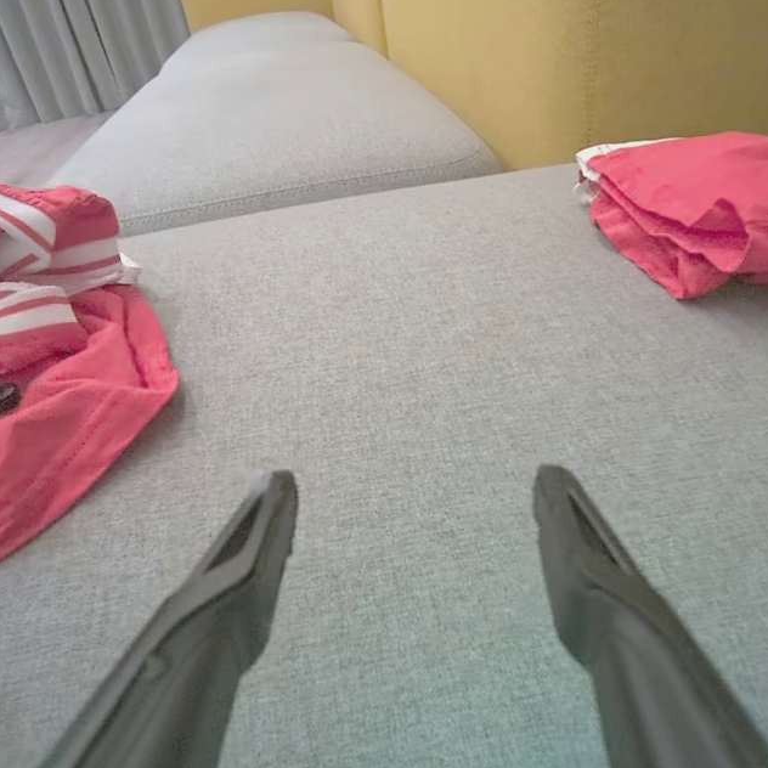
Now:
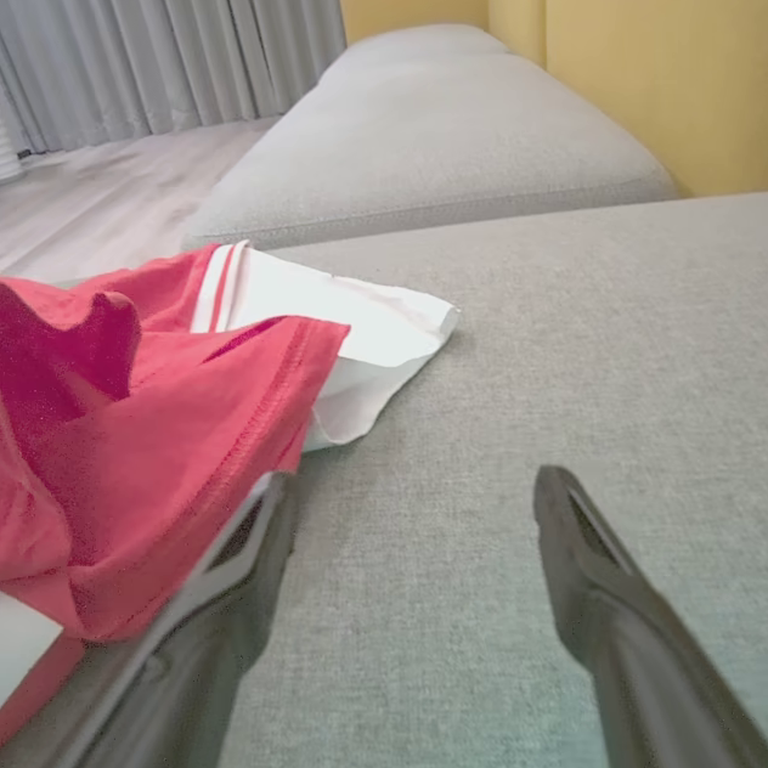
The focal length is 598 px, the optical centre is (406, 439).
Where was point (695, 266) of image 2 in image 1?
[485, 232]
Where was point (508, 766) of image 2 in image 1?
[291, 661]
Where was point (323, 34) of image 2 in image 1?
[164, 23]
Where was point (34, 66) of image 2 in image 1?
out of view
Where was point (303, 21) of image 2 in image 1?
[141, 9]
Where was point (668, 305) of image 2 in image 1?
[457, 266]
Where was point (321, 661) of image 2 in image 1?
[126, 604]
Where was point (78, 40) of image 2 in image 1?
out of view
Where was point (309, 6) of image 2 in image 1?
out of view
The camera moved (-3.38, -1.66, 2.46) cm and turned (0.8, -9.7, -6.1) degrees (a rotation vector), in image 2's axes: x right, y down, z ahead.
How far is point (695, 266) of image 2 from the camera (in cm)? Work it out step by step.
Match in image 1: (485, 232)
Lens distortion: small
With the camera's turn undone = (485, 232) rotated by (-0.8, 9.7, 6.1) degrees = (613, 248)
Parallax in x = 613 - 695 = -82 px
Pixels from centre = 613 - 406 = 207 px
Depth = (focal length * move right - pixels from centre * move ahead) / parallax = (598 * (-3.38) - 207 * 2.46) / (-82) = (-2021.24 - 509.22) / (-82) = -2530.46 / (-82) = 30.9 cm
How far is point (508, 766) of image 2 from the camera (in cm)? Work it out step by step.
Match in image 1: (291, 661)
Lens distortion: small
With the camera's turn undone = (291, 661) rotated by (-0.8, 9.7, 6.1) degrees = (370, 658)
Parallax in x = 370 - 508 = -138 px
Pixels from centre = 370 - 406 = -36 px
Depth = (focal length * move right - pixels from centre * move ahead) / parallax = (598 * (-3.38) - (-36) * 2.46) / (-138) = (-2021.24 - (-88.56)) / (-138) = -1932.68 / (-138) = 14.0 cm
